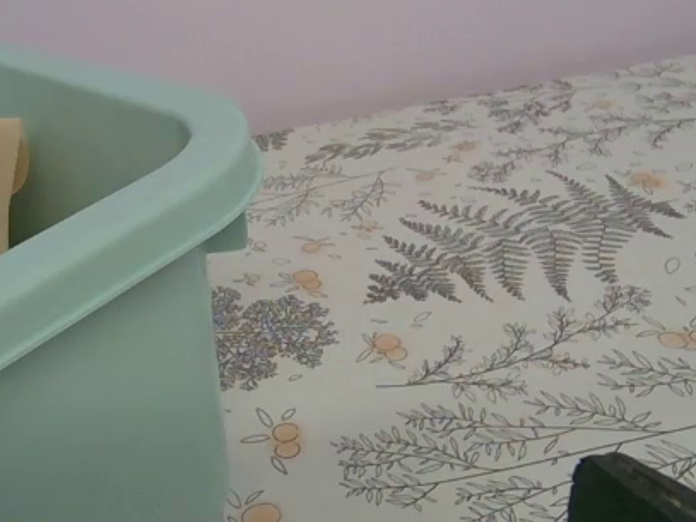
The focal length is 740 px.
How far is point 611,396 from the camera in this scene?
0.924ft

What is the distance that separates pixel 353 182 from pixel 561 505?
223 millimetres

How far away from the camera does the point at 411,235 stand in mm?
375

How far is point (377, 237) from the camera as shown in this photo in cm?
37.4

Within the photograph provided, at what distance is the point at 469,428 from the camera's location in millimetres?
271

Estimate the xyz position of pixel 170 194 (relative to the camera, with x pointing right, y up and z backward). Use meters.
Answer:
(-0.035, 0.013, -0.140)

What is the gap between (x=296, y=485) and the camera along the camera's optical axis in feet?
0.827

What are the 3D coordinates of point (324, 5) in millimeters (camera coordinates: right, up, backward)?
(-16, 159, -461)

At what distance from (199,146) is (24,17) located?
32.5cm

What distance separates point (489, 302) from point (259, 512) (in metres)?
0.139

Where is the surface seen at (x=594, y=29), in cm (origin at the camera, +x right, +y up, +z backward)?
(15.8, 15.2, -51.9)

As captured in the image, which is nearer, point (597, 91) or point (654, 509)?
point (654, 509)

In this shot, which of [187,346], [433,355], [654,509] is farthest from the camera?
[433,355]

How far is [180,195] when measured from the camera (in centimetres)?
14.0

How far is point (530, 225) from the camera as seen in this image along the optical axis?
376 mm

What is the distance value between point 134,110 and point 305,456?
0.453 ft

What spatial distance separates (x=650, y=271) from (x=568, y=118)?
15.7 cm

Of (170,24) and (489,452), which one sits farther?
(170,24)

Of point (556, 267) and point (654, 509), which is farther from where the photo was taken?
point (556, 267)

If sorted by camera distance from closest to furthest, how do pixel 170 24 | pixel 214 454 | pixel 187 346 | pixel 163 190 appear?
pixel 163 190 → pixel 187 346 → pixel 214 454 → pixel 170 24

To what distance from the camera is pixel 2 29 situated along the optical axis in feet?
1.359

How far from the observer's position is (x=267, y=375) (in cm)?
29.6

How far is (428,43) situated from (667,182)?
6.83 inches
